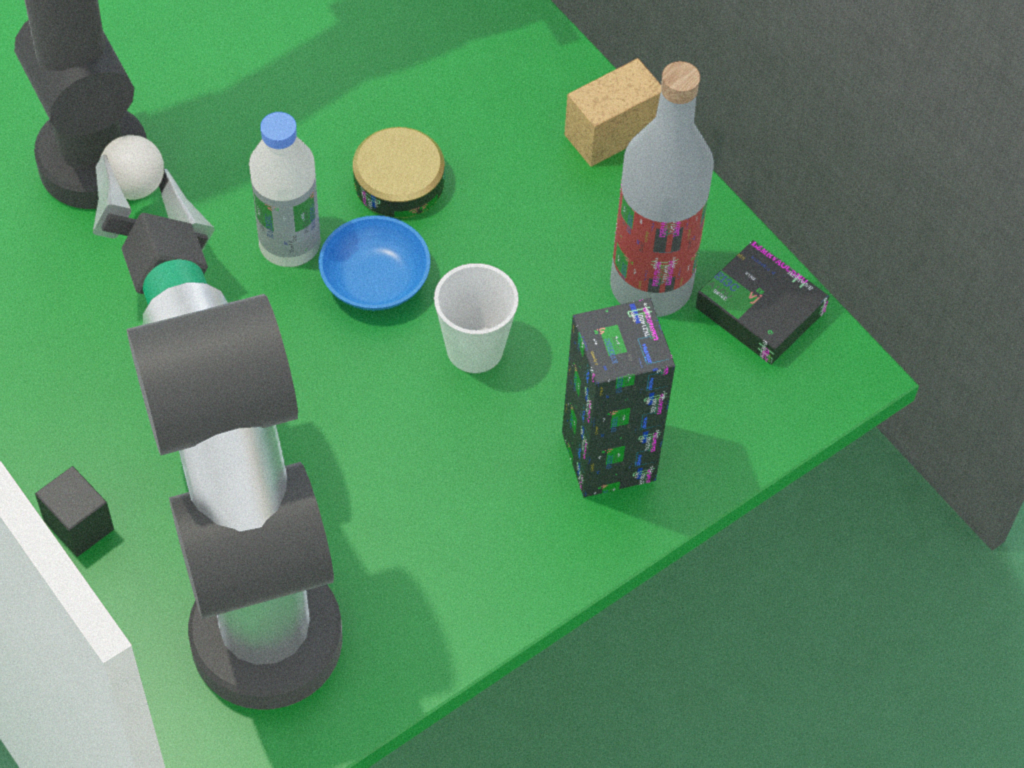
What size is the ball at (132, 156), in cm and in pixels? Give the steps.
Real size ~ 5.4 cm
Opposite edges: (122, 137), (151, 191)
Size in pixels = sqrt((151 - 122)**2 + (191 - 137)**2) = 61 px
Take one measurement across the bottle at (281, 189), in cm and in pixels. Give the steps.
Real size ~ 5.4 cm
Opposite edges: (253, 192), (315, 186)
Size in pixels = sqrt((315 - 253)**2 + (192 - 186)**2) = 62 px
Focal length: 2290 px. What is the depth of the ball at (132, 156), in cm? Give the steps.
Depth = focal length * real size / size in pixels = 2290 * 5.4 / 61 = 202.7 cm
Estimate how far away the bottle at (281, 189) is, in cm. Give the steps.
Depth = focal length * real size / size in pixels = 2290 * 5.4 / 62 = 199.5 cm
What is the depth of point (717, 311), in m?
2.07
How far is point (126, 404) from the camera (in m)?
2.02
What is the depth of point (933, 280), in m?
2.45
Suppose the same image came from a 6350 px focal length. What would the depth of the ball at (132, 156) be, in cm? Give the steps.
Depth = focal length * real size / size in pixels = 6350 * 5.4 / 61 = 562.1 cm
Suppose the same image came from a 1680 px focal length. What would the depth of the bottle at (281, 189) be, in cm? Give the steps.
Depth = focal length * real size / size in pixels = 1680 * 5.4 / 62 = 146.3 cm
